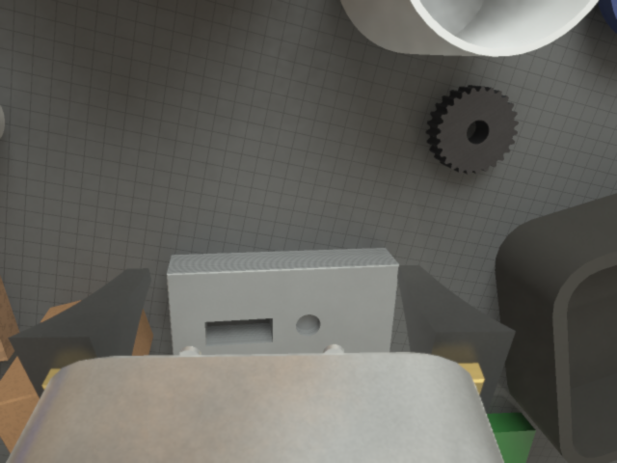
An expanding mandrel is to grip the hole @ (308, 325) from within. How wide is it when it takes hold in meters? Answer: 0.014
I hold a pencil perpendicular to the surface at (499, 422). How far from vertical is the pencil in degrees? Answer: 90
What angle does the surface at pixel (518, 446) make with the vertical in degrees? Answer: 90
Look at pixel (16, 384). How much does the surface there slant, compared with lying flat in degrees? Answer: 90
